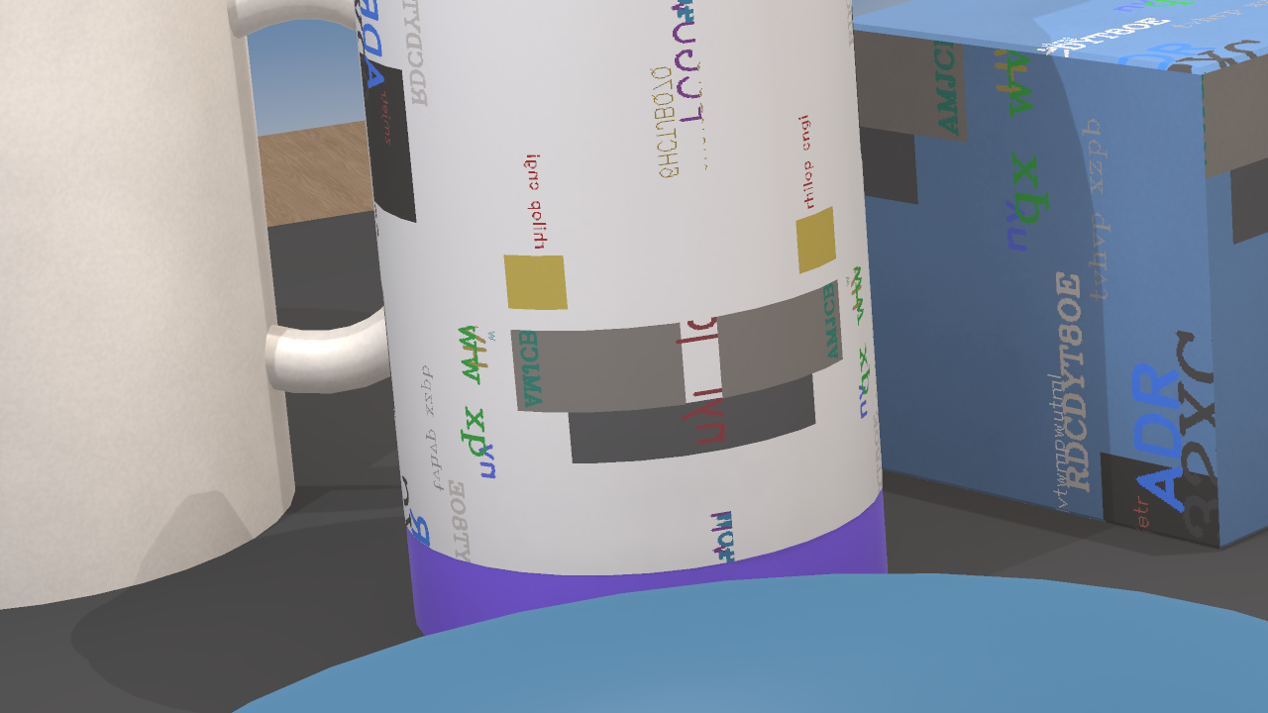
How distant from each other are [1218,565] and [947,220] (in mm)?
69

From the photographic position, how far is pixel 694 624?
0.534 meters

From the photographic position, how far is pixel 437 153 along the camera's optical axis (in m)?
0.546

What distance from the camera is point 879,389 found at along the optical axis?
0.632 m

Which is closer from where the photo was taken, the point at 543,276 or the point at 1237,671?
the point at 1237,671

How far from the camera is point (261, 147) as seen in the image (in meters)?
5.082

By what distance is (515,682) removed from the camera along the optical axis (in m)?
0.523

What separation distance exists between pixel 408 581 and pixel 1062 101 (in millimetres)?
120

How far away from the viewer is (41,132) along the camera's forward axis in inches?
23.21

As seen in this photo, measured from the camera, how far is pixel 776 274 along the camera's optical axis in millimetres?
549

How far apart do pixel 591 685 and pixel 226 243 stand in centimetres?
12.5

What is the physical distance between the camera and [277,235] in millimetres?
813

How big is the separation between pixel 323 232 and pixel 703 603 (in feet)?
0.949

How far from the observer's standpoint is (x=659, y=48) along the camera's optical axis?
0.534m

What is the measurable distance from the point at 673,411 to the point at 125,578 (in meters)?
0.107

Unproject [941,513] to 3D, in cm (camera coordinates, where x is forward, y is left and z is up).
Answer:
(61.5, -4.7, -2.4)

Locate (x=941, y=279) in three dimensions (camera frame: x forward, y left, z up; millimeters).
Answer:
(616, -47, 12)

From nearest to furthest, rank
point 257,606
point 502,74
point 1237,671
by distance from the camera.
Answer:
point 1237,671
point 502,74
point 257,606

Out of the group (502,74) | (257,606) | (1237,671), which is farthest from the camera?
(257,606)

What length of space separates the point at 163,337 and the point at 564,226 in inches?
3.61

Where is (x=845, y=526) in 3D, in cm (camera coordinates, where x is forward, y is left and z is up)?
(56.7, -3.0, -2.4)

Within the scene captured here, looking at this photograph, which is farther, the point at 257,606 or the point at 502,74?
the point at 257,606
